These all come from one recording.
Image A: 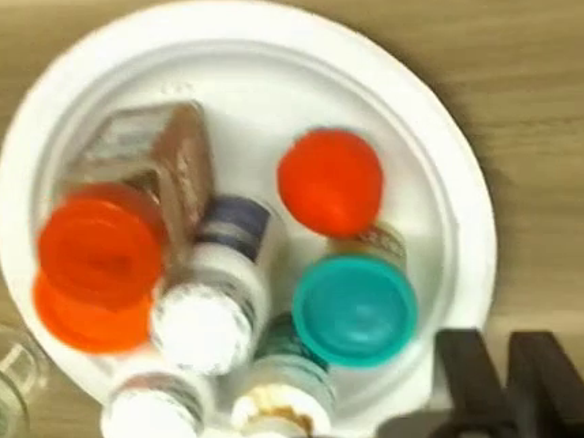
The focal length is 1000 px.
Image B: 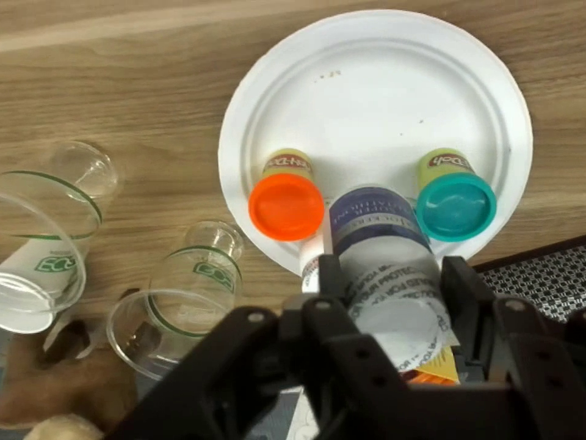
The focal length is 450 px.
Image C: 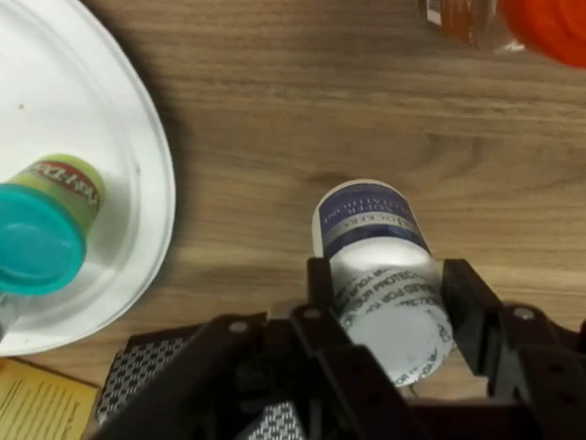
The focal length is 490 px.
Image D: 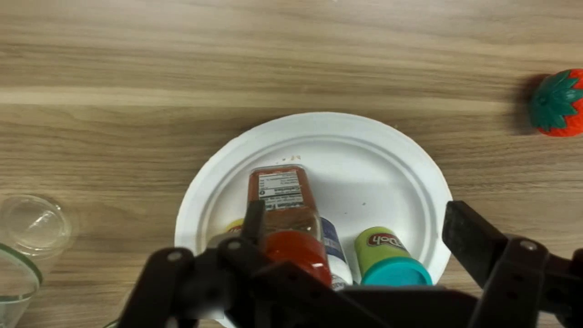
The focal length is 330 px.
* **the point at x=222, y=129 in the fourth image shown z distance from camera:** 24.1 centimeters
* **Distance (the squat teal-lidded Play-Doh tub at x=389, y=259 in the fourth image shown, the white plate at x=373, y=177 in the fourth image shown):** 6.2 centimeters
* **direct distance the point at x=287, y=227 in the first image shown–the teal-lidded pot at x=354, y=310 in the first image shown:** 6.4 centimeters
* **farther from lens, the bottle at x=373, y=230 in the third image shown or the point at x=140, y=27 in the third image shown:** the point at x=140, y=27 in the third image shown
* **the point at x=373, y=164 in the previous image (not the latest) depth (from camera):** 25.3 centimeters
